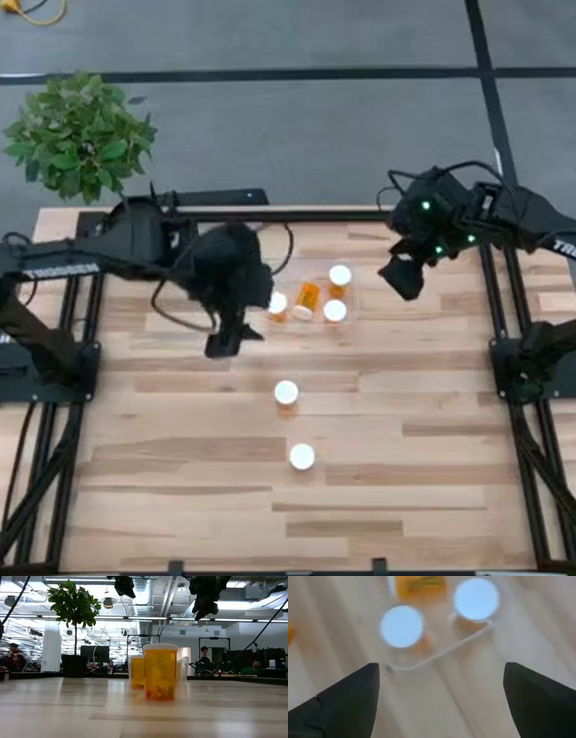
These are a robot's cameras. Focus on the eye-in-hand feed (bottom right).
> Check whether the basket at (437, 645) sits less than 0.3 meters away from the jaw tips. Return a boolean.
True
